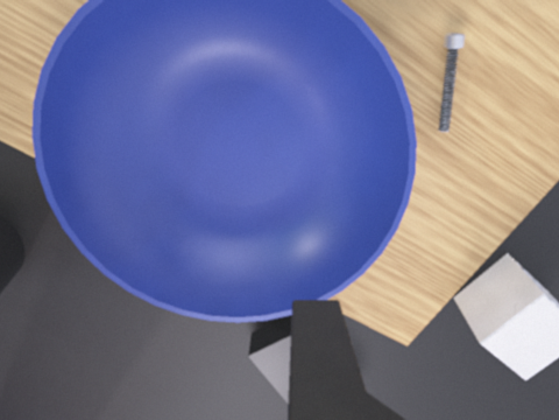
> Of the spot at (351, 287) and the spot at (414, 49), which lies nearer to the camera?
The spot at (414, 49).
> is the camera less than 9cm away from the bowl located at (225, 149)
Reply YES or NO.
NO.
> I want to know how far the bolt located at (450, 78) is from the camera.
19.6cm.
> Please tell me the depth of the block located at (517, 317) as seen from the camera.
21.1cm.
